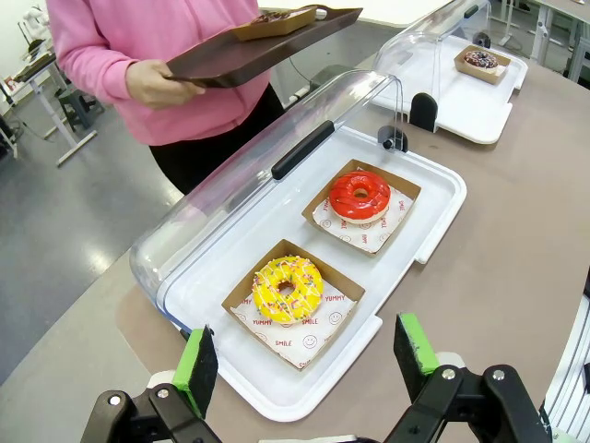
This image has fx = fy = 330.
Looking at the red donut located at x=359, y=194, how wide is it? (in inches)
Approximately 3.6 in
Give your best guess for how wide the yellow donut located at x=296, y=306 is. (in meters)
Approximately 0.091 m
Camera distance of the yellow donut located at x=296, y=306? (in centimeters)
Approximately 41.2 cm
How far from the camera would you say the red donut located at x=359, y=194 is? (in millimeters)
Approximately 502 mm
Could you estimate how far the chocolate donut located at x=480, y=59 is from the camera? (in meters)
Approximately 0.683 m
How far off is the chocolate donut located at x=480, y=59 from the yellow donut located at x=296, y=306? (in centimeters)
Approximately 75.5 cm
